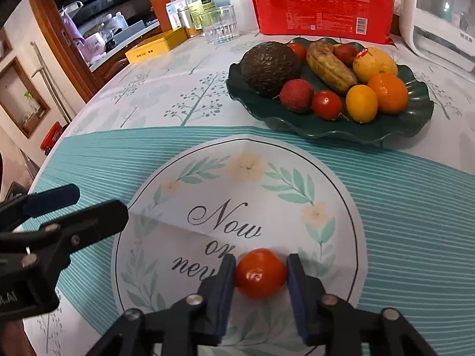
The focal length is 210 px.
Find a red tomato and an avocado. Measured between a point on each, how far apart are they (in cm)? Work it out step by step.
Red tomato: at (260, 274), depth: about 10.7 cm
Avocado: at (268, 66), depth: about 16.4 cm
Gap in the image plane: about 16.7 cm
Depth gap = 16.4 - 10.7 = 5.7 cm
Distance = sqrt(gap in the image plane^2 + depth gap^2) = sqrt(16.7^2 + 5.7^2) = 17.6 cm
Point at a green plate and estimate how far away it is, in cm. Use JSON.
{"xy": [407, 124], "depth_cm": 14.8}
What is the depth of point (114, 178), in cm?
19.5
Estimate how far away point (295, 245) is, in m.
0.13
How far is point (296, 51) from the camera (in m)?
0.22
